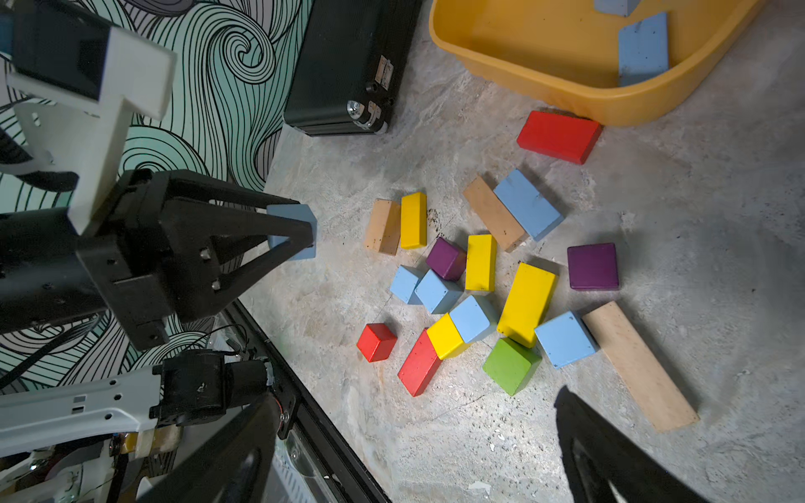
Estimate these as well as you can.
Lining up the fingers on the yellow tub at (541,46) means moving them 13 cm to the right and 13 cm up.
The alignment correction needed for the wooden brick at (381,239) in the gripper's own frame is 4 cm to the left and 5 cm down.
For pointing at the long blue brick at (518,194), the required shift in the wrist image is up.
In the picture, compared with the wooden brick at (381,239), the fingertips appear lower.
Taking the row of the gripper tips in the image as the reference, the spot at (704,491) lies below it.
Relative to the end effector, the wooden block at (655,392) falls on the right.
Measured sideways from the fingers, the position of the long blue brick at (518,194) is 10 cm to the right.
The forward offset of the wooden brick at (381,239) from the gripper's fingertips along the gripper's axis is 24 cm.
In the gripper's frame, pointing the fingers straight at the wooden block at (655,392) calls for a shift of 16 cm to the right and 7 cm down.
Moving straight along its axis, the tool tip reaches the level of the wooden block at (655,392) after 6 cm.
